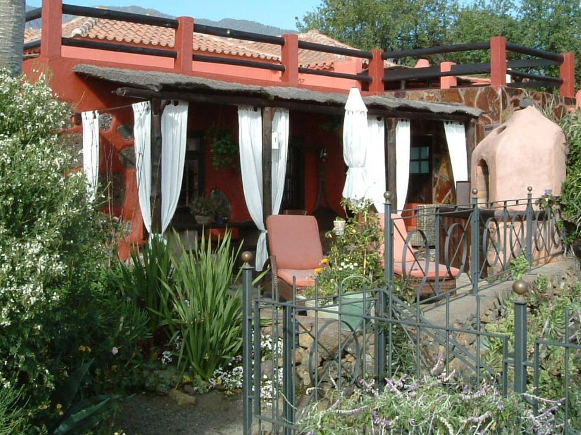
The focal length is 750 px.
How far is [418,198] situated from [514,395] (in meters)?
9.70

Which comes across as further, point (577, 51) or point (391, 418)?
point (577, 51)

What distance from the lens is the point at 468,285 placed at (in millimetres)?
6737

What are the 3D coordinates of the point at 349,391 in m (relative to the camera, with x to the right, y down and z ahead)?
(0.38, 1.12, 4.88)

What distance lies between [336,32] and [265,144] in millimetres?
21689

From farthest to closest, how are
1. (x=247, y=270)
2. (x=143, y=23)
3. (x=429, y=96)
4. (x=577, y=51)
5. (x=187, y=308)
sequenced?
1. (x=577, y=51)
2. (x=429, y=96)
3. (x=143, y=23)
4. (x=187, y=308)
5. (x=247, y=270)

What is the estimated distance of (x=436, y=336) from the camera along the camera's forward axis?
4.31 meters

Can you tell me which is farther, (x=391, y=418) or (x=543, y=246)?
(x=543, y=246)

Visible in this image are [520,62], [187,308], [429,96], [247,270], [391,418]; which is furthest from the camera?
[520,62]

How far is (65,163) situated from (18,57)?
99 centimetres

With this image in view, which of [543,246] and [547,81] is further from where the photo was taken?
[547,81]

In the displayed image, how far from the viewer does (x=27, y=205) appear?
333 centimetres

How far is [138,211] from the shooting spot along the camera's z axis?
9214 millimetres

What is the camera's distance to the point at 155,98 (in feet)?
26.8

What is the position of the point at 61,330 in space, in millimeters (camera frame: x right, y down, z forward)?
(-1125, 553, 3729)

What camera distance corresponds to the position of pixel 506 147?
28.5 feet

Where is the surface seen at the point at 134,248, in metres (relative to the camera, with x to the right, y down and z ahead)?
(-1.33, 0.27, 6.47)

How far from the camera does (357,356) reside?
478 cm

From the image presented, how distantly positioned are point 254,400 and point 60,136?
1.88 m

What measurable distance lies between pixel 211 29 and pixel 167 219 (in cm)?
316

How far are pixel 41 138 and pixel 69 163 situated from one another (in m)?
0.18

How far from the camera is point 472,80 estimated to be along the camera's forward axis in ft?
59.0

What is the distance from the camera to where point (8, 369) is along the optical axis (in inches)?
131
